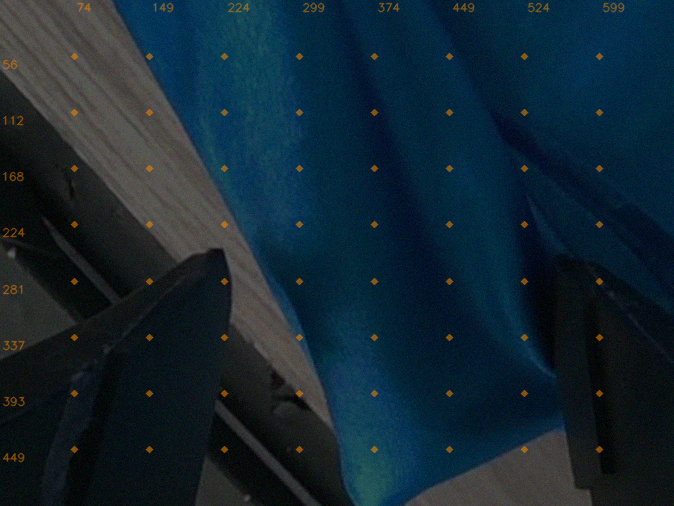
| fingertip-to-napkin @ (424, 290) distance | 0.9 cm |
